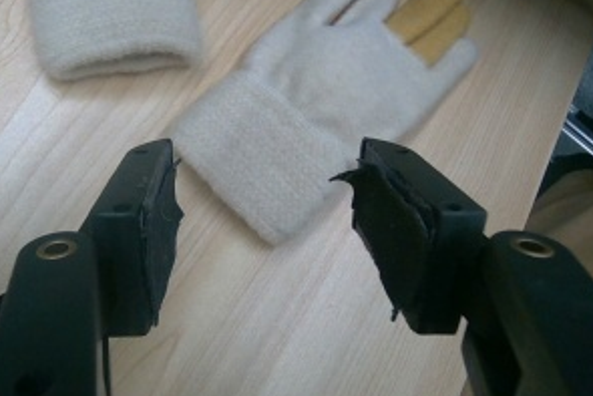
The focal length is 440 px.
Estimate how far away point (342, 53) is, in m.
0.211
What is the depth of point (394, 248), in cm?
9.1
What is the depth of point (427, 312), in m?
0.083
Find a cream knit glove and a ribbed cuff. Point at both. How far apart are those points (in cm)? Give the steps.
Cream knit glove: at (113, 17), depth ≈ 19.9 cm
Ribbed cuff: at (264, 157), depth ≈ 19.5 cm
Gap across the image ≈ 9.4 cm
Depth gap = 19.9 - 19.5 = 0.4 cm
Distance = sqrt(gap across the image^2 + depth gap^2) = sqrt(9.4^2 + 0.4^2) = 9.4 cm
